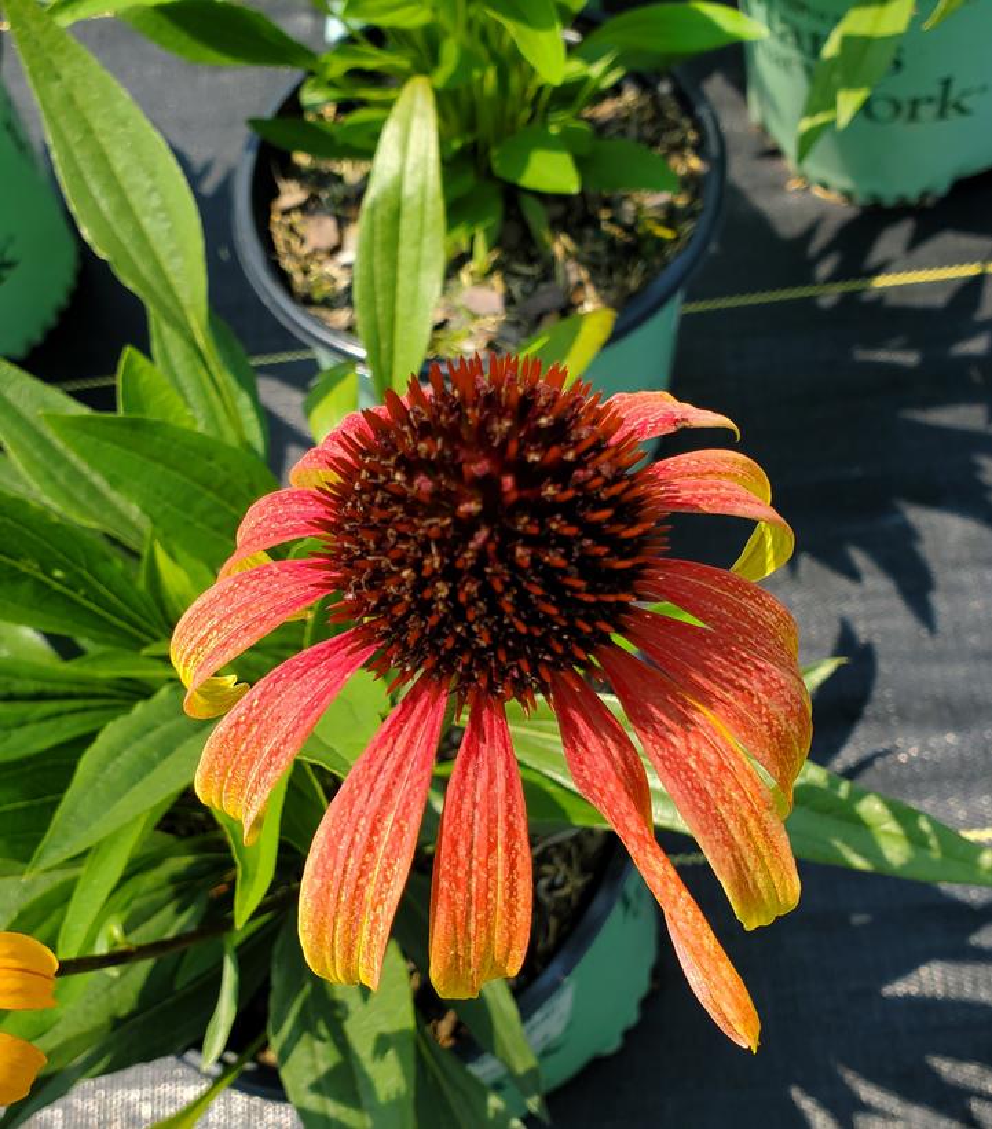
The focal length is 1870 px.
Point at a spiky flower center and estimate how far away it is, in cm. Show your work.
Pixel: (491, 528)
Edges: (453, 688), (535, 363)
Apparent size = √((535 − 453)² + (688 − 363)²) = 335 px
Actual size ≈ 4.4 cm
Depth = focal length × actual size ÷ apparent size = 1870 × 4.4 ÷ 335 = 24.6 cm
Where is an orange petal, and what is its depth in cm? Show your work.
Pixel: (629, 821)
Edges: (560, 675), (753, 1049)
Apparent size = √((753 − 560)² + (1049 − 675)²) = 421 px
Actual size ≈ 5.4 cm
Depth = focal length × actual size ÷ apparent size = 1870 × 5.4 ÷ 421 = 24.0 cm
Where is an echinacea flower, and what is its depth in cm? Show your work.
Pixel: (491, 622)
Edges: (293, 468), (789, 908)
Apparent size = √((789 − 293)² + (908 − 468)²) = 663 px
Actual size ≈ 8.7 cm
Depth = focal length × actual size ÷ apparent size = 1870 × 8.7 ÷ 663 = 24.5 cm
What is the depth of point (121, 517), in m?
0.32
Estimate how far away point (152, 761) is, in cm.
26.7
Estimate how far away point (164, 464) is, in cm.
28.4
